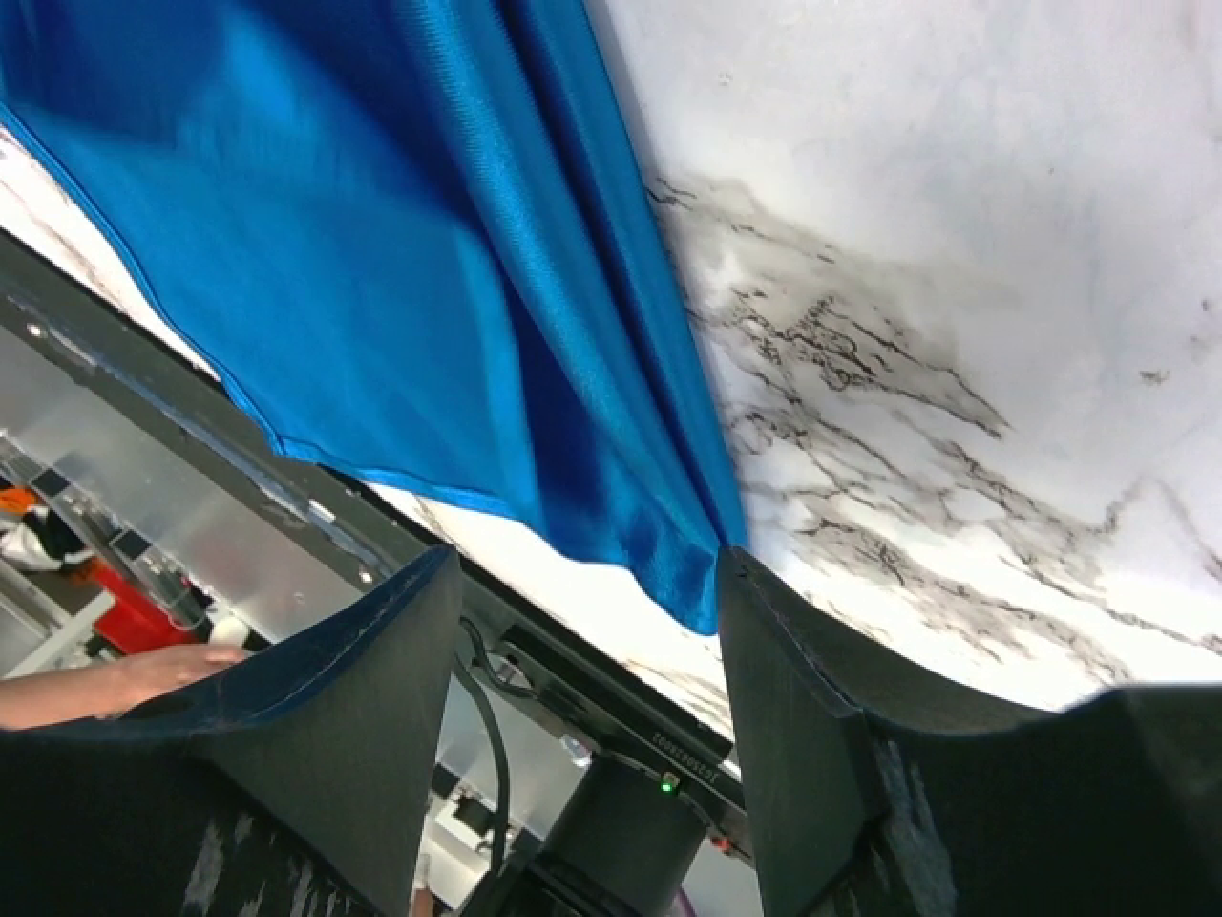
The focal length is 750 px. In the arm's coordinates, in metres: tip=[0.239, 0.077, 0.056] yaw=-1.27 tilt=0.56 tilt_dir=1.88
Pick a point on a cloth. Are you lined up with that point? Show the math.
Cloth: pixel (379, 205)
Where the gripper would land: (657, 465)
Error right in the image ≈ -0.081 m
Error up in the image ≈ 0.033 m
Image right, in the arm's axes = (cos(yaw), sin(yaw)) = (cos(-1.27), sin(-1.27)) = (0.296, -0.955)
Image up, in the arm's axes = (-sin(yaw), cos(yaw)) = (0.955, 0.296)
Move = error right · image right + error up · image up = -0.081 · (0.296, -0.955) + 0.033 · (0.955, 0.296) = (0.008, 0.087) m
New position = tip + move = (0.239, 0.077) + (0.008, 0.087) = (0.247, 0.164) m
Distance to move = √(0.008² + 0.087²) = 0.087 m
Lined up (within 0.02 m)? 0.087 ≥ 0.02, so no
